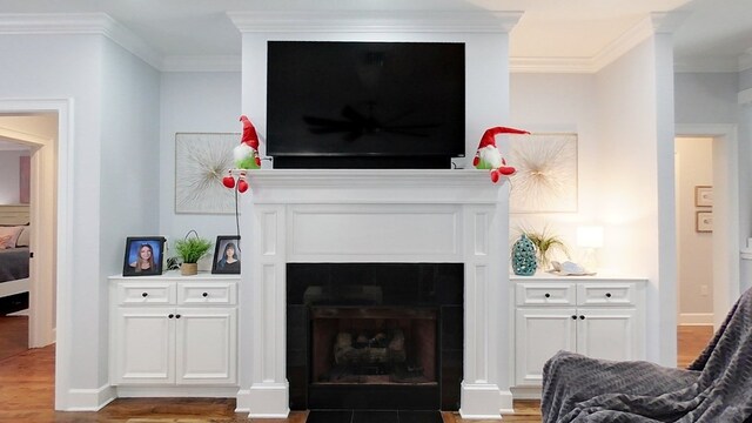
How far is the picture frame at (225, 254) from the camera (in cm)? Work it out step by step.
Opposite edges: (225, 235), (225, 274)
Physical span ≈ 28.4 cm
Span in pixels = 274 - 235 = 39 px
Focal length ≈ 490 px
Distance from the camera = focal length * physical span / span in pixels = 490 * 28.4 / 39 = 356.8 cm
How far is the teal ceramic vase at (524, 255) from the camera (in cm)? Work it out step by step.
Opposite edges: (524, 233), (524, 276)
Physical span ≈ 30.4 cm
Span in pixels = 276 - 233 = 43 px
Distance from the camera = focal length * physical span / span in pixels = 490 * 30.4 / 43 = 346.4 cm
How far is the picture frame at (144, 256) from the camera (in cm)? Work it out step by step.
Opposite edges: (124, 256), (164, 256)
Physical span ≈ 28.1 cm
Span in pixels = 164 - 124 = 40 px
Distance from the camera = focal length * physical span / span in pixels = 490 * 28.1 / 40 = 344.2 cm
